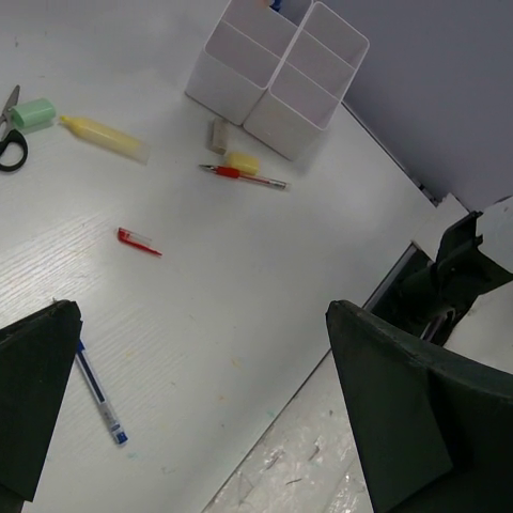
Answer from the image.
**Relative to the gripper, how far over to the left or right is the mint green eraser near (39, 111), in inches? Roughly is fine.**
7 inches left.

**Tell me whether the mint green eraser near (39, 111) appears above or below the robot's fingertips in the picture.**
The mint green eraser near (39, 111) appears above the robot's fingertips in the picture.

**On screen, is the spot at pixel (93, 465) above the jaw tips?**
No.

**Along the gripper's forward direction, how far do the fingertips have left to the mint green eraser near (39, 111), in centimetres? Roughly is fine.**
It's 31 centimetres.

